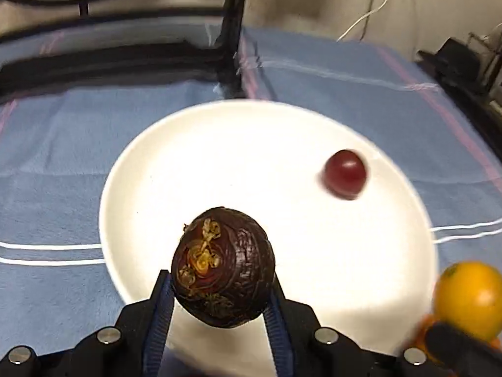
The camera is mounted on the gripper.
### If the image is covered over from the bottom upward, is the cherry tomato at (344,177) hidden before the dark brown wrinkled fruit at (224,259)?
A. no
B. yes
A. no

### If a divider were set up midway between the dark brown wrinkled fruit at (224,259) and the cherry tomato at (344,177), which compartment would the dark brown wrinkled fruit at (224,259) end up in, from the camera's view: right or left?
A. left
B. right
A. left

### Suppose the dark brown wrinkled fruit at (224,259) stays put and the cherry tomato at (344,177) is blown toward it. Would the cherry tomato at (344,177) drift to the right in the photo?
A. yes
B. no
B. no

### Suppose the lens is sharp at the distance of the cherry tomato at (344,177). Is the dark brown wrinkled fruit at (224,259) blurry from being behind the focus or in front of the focus?
A. behind the focus
B. in front of the focus
B. in front of the focus

### Suppose scene points in front of the lens get negative z values. Which object's z is the minimum of the two, the cherry tomato at (344,177) or the dark brown wrinkled fruit at (224,259)?
A. the cherry tomato
B. the dark brown wrinkled fruit
A. the cherry tomato

### Splitting the photo down the middle, which half would be safe to throw away if the part of the white plate at (361,259) is needed, left or right?
A. right
B. left
B. left

